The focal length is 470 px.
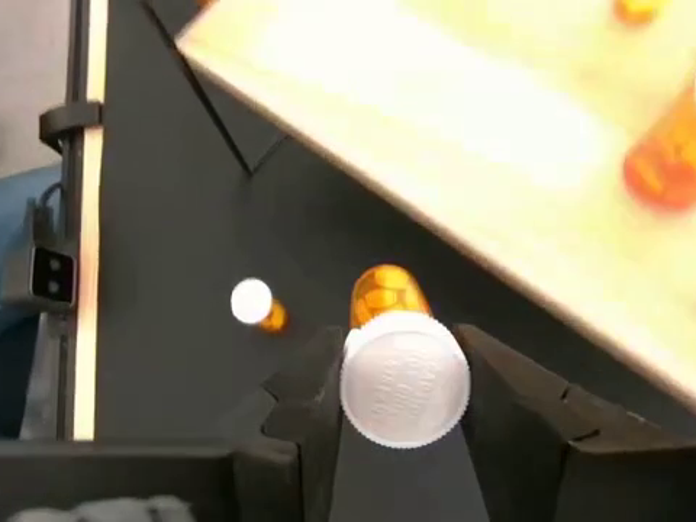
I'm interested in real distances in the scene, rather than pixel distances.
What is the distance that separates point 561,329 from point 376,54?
23.2cm

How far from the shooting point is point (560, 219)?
21.1 cm

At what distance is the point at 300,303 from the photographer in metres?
0.361

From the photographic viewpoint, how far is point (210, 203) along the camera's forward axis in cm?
39.0

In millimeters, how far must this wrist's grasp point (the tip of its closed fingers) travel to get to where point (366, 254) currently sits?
260

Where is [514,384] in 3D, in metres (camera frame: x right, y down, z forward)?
(0.026, 0.020, 0.074)

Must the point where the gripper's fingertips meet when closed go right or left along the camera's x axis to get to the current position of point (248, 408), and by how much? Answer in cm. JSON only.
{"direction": "left", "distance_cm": 2.5}

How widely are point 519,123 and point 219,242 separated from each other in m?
0.247

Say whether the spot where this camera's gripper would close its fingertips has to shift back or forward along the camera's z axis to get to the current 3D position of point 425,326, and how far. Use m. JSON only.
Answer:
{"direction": "back", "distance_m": 0.018}

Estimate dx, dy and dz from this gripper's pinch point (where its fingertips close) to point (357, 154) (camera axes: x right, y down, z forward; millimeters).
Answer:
(-6, -71, 119)

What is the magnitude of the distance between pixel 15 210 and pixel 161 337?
342mm

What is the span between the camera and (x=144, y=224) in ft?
1.279

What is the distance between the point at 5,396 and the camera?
0.583m

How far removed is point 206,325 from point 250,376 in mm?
53

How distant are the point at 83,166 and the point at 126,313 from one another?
0.470 feet

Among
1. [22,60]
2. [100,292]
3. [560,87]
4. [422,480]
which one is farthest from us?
[22,60]

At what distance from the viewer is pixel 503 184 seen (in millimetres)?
218

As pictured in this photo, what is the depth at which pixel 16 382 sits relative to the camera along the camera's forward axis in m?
0.589

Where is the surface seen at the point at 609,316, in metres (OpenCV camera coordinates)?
(0.111, 0.024, 0.197)

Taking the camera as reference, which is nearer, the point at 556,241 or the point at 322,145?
the point at 556,241

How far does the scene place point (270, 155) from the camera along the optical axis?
398 millimetres

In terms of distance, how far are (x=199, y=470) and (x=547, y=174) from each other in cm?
21.7

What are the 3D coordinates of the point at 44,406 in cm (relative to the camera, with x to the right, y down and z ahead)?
(-23.2, 11.1, 35.7)

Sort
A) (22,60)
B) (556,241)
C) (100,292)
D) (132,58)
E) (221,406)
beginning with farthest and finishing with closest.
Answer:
(22,60), (132,58), (100,292), (221,406), (556,241)

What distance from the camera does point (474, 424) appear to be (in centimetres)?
8.9

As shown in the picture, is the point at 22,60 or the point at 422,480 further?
the point at 22,60

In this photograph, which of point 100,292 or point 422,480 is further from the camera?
point 100,292
